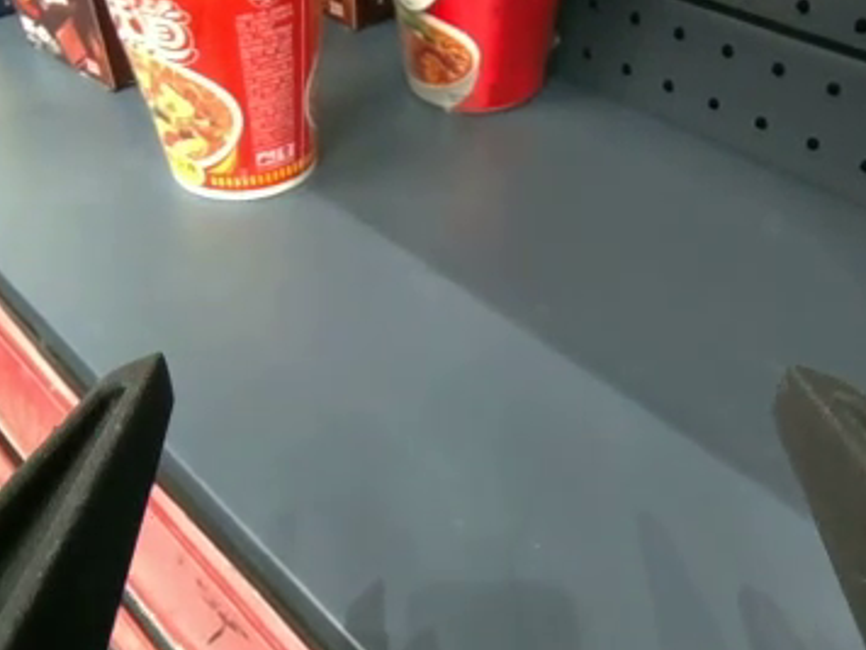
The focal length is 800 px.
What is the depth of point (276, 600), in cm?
22.2
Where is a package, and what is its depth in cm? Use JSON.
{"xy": [66, 23], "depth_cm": 41.5}
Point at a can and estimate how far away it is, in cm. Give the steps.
Pixel: (217, 27)
Endpoints: (137, 85), (315, 85)
Size in pixels = 315 − 137 = 178 px
Physical size ≈ 7.3 cm
Depth = focal length × physical size / size in pixels = 800 × 7.3 / 178 = 32.8 cm
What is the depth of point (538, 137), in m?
0.388
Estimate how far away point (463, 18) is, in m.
0.376
